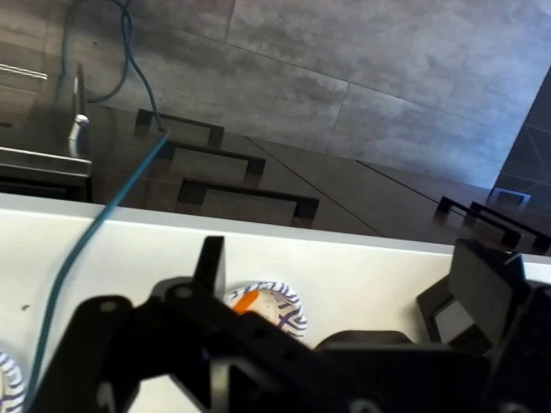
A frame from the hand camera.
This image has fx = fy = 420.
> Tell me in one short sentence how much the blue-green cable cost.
The photo can't show what the cable cost.
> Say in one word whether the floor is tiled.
Yes
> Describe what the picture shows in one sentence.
A black gripper is over a white countertop with patterned dishes and a blue-green cable, above dark drawers with black handles and a grey tiled floor.
> How far is the point located at (8, 373) away from the surface at (496, 70) in cm? No need to be exact. Just the number.
183
